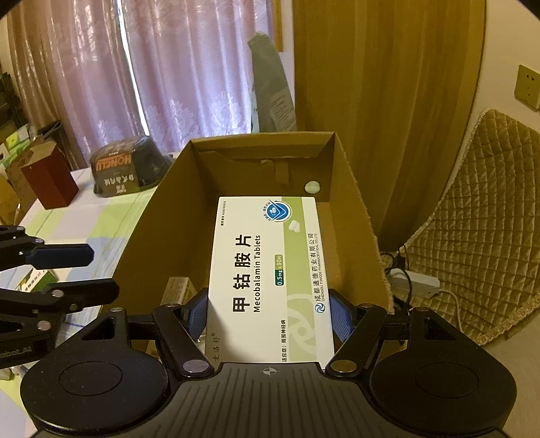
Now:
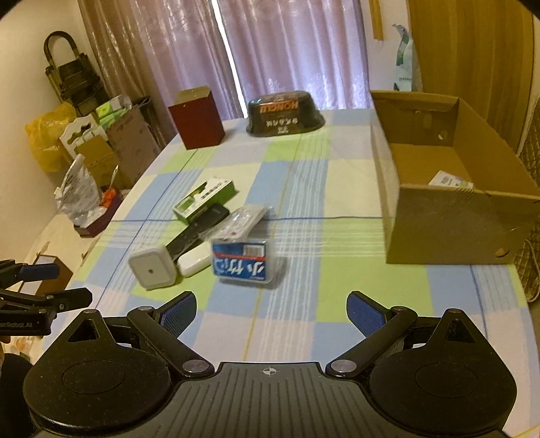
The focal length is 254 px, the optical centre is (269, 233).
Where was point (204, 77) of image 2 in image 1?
[109, 101]
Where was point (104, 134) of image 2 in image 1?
[4, 173]
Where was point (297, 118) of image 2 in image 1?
[132, 175]
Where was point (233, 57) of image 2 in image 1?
[136, 78]
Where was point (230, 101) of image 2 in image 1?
[132, 125]
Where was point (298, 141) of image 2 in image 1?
[131, 204]
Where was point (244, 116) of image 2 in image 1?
hidden
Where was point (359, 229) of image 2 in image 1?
hidden
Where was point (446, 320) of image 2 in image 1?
on the gripper
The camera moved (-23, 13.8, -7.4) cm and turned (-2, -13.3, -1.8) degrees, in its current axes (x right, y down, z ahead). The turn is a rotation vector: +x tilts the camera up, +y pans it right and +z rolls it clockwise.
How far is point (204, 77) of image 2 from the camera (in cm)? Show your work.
Same point in image 1: (109, 101)
Lens distortion: too large to triangulate
Depth by eye ≈ 135.9 cm
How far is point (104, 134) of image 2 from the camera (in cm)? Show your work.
Same point in image 1: (4, 173)
Lens distortion: too large to triangulate
Depth by eye ≈ 96.7 cm
